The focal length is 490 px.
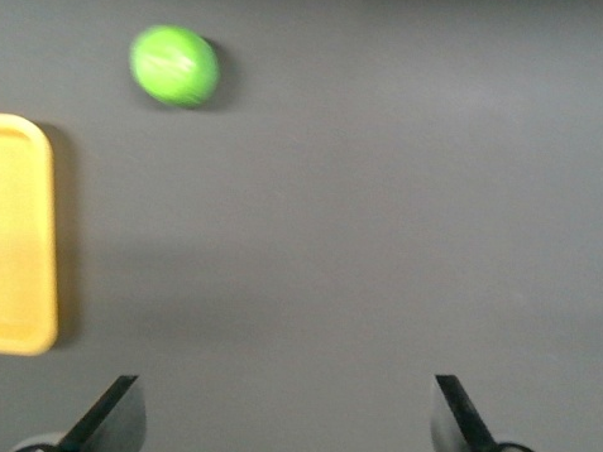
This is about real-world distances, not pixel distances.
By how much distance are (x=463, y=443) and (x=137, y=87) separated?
0.500 metres

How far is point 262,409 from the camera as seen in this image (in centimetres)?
59.1

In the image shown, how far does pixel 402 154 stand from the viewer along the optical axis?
52.3 centimetres

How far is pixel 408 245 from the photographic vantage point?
21.39 inches

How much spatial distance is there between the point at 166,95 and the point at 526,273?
1.408ft

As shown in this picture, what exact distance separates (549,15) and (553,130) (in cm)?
11.7

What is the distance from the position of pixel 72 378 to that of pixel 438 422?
56.5cm

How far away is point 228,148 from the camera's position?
20.84 inches

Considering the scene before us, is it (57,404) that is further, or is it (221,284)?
(57,404)

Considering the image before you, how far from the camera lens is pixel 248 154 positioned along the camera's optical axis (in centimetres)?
53.0

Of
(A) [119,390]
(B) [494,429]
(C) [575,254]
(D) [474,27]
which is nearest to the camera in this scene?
(A) [119,390]

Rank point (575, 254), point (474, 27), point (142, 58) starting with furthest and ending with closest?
point (575, 254)
point (474, 27)
point (142, 58)

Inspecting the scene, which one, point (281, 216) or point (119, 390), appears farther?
point (281, 216)

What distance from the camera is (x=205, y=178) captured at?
537 millimetres

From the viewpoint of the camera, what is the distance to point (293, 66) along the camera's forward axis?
510mm

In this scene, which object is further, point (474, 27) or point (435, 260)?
point (435, 260)

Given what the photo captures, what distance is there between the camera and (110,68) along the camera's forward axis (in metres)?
0.518

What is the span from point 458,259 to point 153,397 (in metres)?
0.395

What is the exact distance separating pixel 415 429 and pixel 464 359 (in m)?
0.107

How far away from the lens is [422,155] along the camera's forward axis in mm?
523

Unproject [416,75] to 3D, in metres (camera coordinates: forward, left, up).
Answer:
(0.506, -0.120, 0.158)

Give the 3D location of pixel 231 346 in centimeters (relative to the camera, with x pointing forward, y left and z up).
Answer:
(57.6, 8.1, -14.1)

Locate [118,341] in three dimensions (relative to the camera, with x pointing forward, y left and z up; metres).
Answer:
(0.580, 0.216, -0.136)
